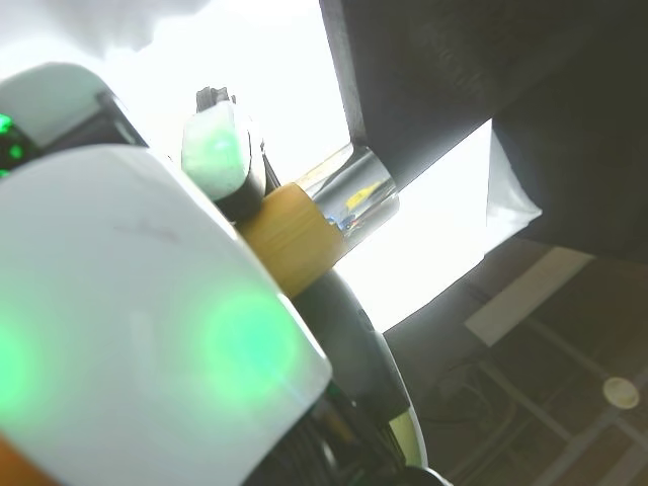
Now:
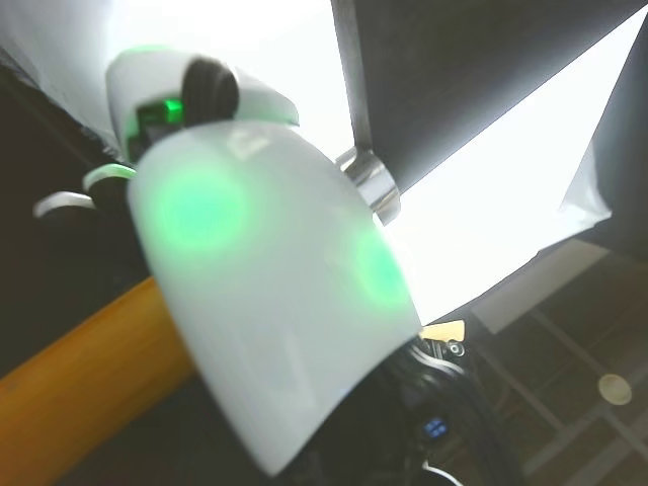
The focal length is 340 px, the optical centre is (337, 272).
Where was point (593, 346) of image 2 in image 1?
[593, 350]
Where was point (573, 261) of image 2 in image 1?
[562, 266]
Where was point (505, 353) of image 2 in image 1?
[504, 366]
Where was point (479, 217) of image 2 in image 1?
[399, 226]
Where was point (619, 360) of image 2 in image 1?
[621, 363]
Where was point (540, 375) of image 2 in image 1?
[542, 385]
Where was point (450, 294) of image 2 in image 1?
[397, 303]
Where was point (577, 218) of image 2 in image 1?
[508, 218]
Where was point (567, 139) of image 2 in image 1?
[466, 147]
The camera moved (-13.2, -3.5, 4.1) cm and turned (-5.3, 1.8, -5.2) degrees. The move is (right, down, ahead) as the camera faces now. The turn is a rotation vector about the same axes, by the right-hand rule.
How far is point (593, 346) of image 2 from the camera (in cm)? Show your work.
In image 1: (593, 350)
Lens distortion: too large to triangulate
Estimated depth ≈ 192.8 cm
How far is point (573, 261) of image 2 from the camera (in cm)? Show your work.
In image 1: (562, 266)
Lens distortion: too large to triangulate
Estimated depth ≈ 207.9 cm
